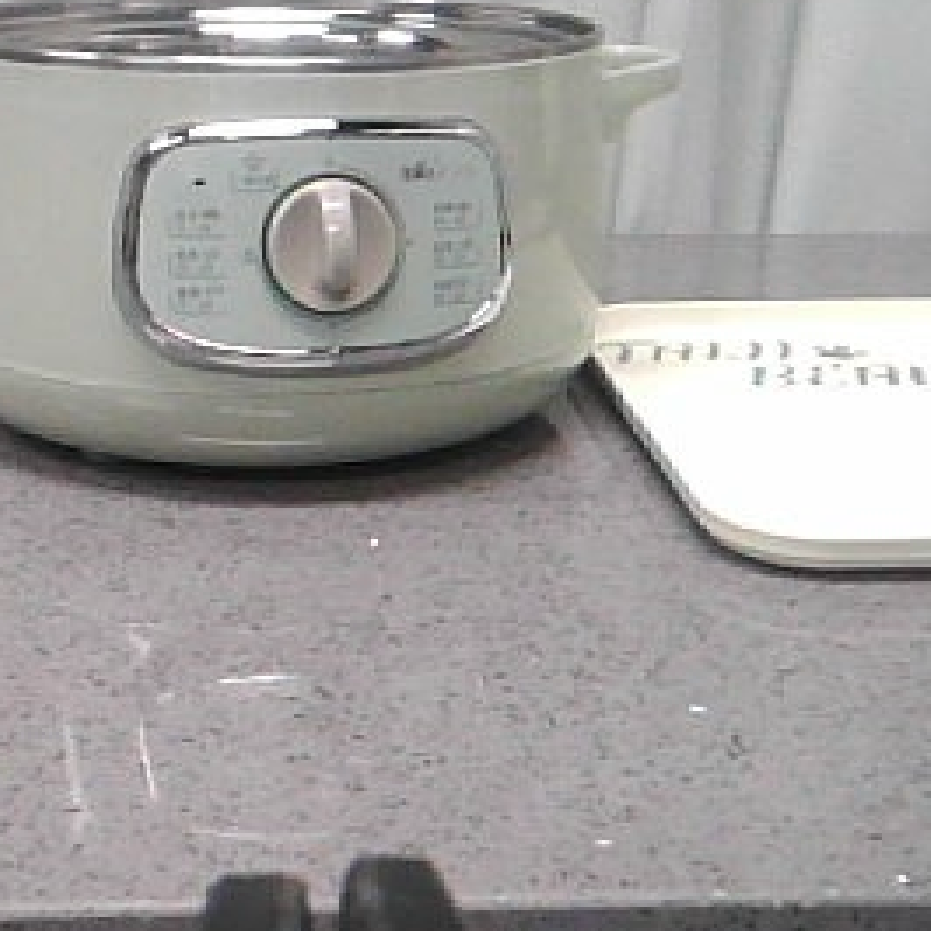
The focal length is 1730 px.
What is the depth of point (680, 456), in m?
0.55
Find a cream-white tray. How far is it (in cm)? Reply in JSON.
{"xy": [834, 428], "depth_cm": 60.3}
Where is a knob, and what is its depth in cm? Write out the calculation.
Pixel: (330, 232)
Edges: (330, 176), (330, 313)
Apparent size = 313 - 176 = 137 px
Physical size ≈ 3.9 cm
Depth = focal length * physical size / apparent size = 1730 * 3.9 / 137 = 49.2 cm
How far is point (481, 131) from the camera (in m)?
0.52
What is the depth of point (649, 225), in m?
0.95
